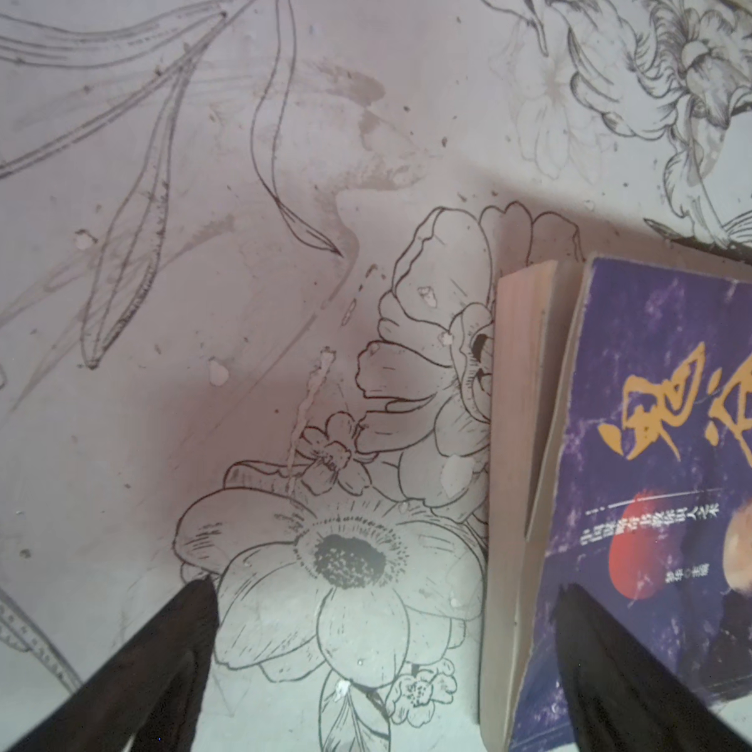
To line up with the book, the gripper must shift right.
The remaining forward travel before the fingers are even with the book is 59 mm.
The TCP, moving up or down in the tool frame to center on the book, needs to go 10 mm up.
